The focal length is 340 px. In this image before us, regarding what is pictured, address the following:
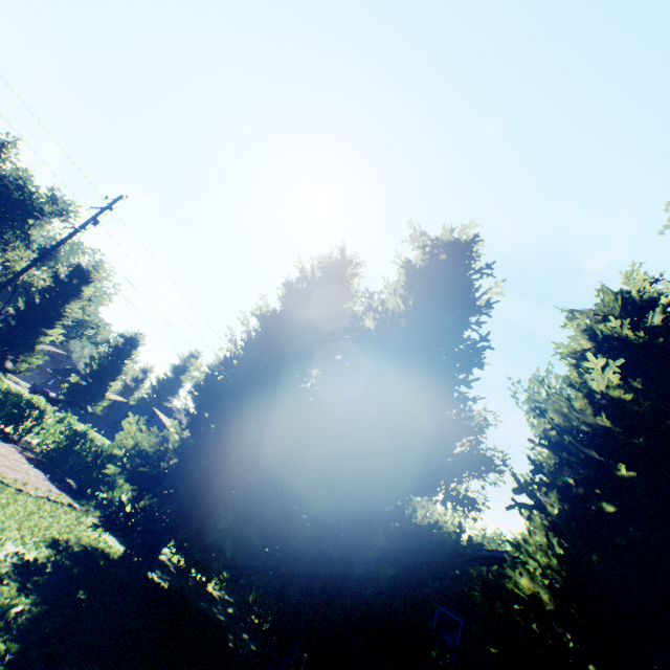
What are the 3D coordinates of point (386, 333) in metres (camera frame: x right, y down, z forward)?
(1.37, -0.04, 8.88)

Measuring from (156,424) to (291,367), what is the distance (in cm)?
5040

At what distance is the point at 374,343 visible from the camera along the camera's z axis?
29.0 feet

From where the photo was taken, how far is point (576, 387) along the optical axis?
769 centimetres

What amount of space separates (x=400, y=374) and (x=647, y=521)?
4776 millimetres

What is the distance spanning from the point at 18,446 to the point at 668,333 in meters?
22.3

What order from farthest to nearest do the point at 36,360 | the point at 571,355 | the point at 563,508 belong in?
the point at 36,360 > the point at 571,355 > the point at 563,508

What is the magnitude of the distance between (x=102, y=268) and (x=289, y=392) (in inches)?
1625

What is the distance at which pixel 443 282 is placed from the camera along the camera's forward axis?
10.5m

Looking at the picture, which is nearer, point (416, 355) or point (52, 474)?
point (416, 355)

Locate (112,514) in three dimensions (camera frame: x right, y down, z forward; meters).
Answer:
(-5.05, 4.07, 7.60)

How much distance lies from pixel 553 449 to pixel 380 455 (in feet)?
12.2

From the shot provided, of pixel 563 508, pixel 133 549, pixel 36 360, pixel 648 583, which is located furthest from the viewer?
pixel 36 360

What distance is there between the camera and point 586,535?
5770mm

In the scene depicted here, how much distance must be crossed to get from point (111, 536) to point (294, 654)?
653 centimetres

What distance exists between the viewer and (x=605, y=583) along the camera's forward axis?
536 centimetres

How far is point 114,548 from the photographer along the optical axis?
888 cm

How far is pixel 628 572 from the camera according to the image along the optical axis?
507cm

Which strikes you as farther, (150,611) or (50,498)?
(50,498)

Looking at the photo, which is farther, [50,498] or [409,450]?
[50,498]

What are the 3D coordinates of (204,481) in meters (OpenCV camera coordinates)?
(-3.25, 3.64, 8.36)

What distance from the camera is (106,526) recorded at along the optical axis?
7.30 metres

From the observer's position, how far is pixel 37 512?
827cm
